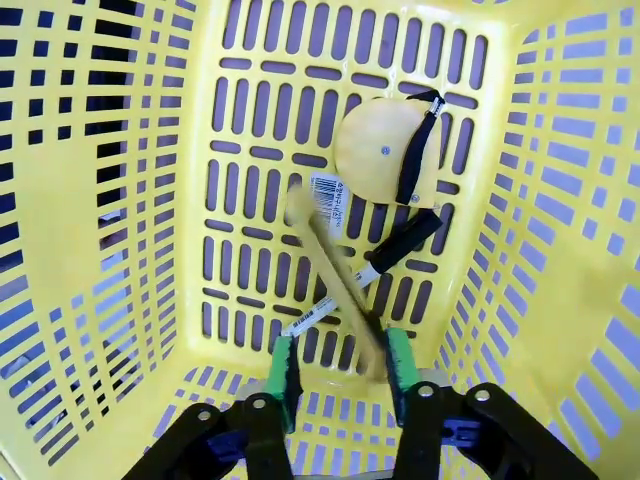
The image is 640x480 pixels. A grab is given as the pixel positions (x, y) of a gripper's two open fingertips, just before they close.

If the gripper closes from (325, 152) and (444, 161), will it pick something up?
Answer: Yes

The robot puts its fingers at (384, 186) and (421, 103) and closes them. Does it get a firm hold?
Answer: No

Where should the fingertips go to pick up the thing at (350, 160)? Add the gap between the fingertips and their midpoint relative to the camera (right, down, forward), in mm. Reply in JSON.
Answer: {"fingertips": [[318, 125], [455, 156]], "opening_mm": 81, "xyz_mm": [40, -58, 197]}

